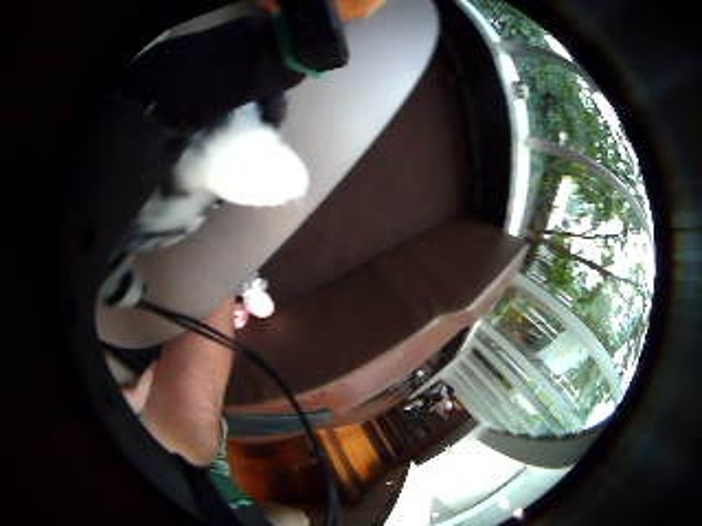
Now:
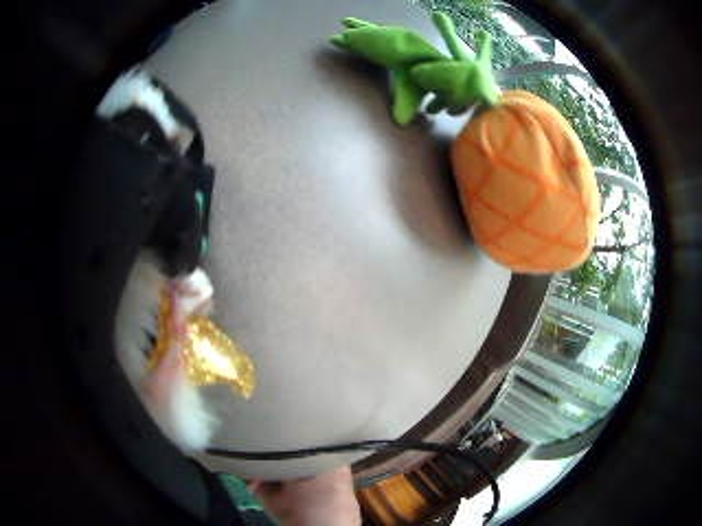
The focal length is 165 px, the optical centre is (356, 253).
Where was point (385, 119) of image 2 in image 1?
out of view
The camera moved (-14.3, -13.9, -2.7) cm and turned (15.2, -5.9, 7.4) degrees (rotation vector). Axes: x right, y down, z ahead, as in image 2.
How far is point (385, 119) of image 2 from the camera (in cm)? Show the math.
Same point in image 1: out of view, so can't triangulate
Depth ≈ 6.9 cm
